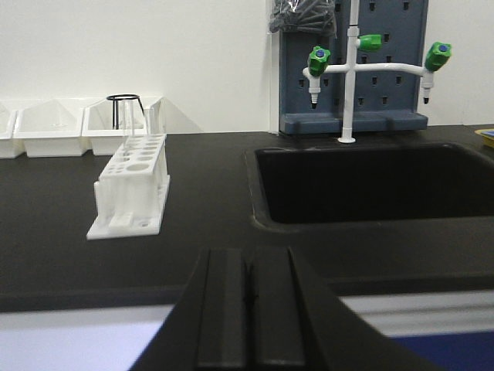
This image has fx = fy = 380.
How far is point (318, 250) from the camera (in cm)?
50.4
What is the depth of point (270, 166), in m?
0.954
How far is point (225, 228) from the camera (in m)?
0.564
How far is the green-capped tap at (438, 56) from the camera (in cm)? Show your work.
True span ~ 4.1 cm
Edges: (429, 50), (446, 61)
Apparent span = sqrt((446 - 429)**2 + (61 - 50)**2) = 20 px
Depth = focal length * true span / apparent span = 380 * 4.1 / 20 = 77.9 cm
